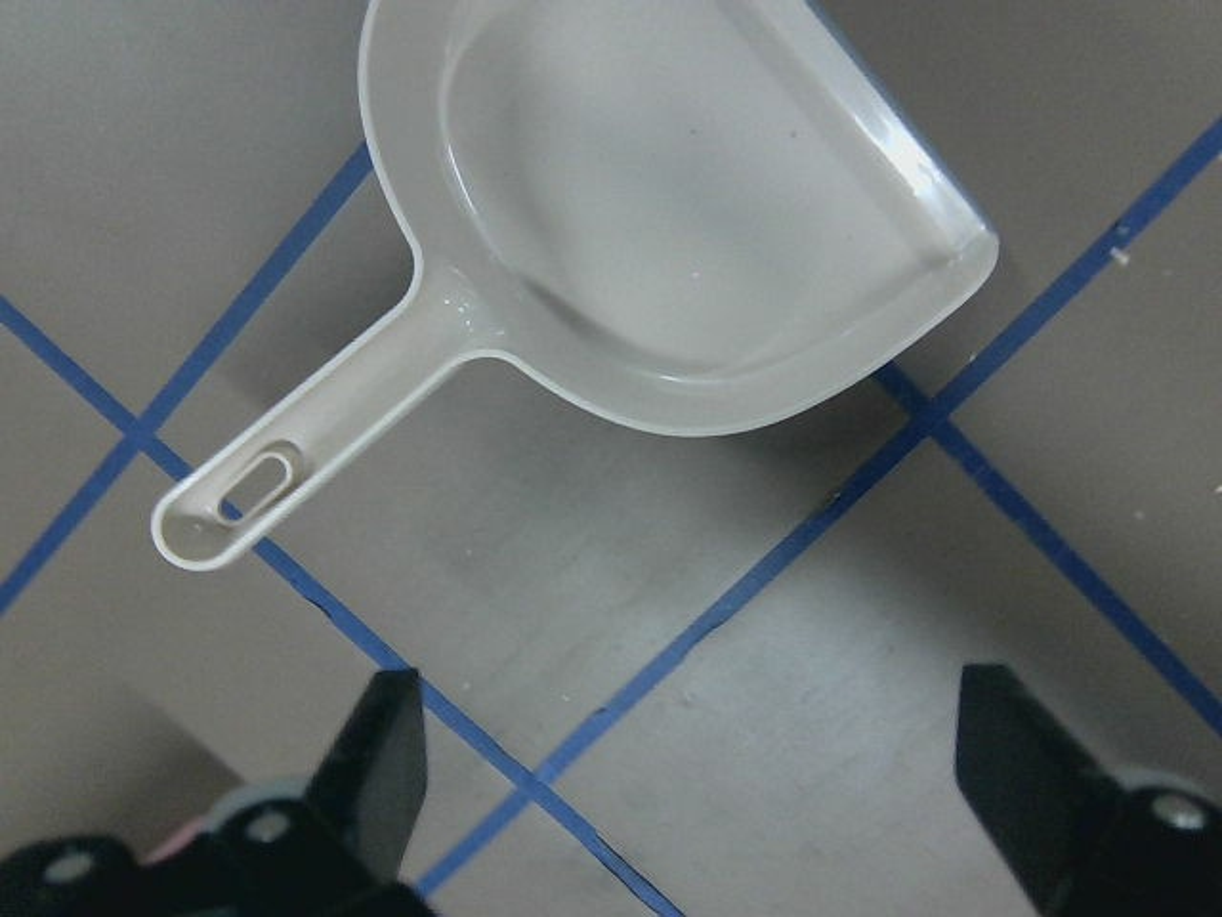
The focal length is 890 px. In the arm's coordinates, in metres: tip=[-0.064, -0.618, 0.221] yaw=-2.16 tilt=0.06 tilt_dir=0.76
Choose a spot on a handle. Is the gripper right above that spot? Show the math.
Handle: pixel (222, 507)
Spot straight below the gripper: (698, 448)
Error right in the picture ≈ -0.163 m
Error up in the picture ≈ -0.006 m
Picture right, in the arm's axes = (cos(yaw), sin(yaw)) = (cos(-2.16), sin(-2.16)) = (-0.556, -0.831)
Picture up, in the arm's axes = (-sin(yaw), cos(yaw)) = (0.831, -0.556)
Move = error right × picture right + error up × picture up = -0.163 × (-0.556, -0.831) + (-0.006) × (0.831, -0.556) = (0.086, 0.139) m
New position = tip + move = (-0.064, -0.618) + (0.086, 0.139) = (0.022, -0.479) m
Distance to move = √(0.086² + 0.139²) = 0.163 m
Lined up (within 0.02 m)? 0.163 ≥ 0.02, so no
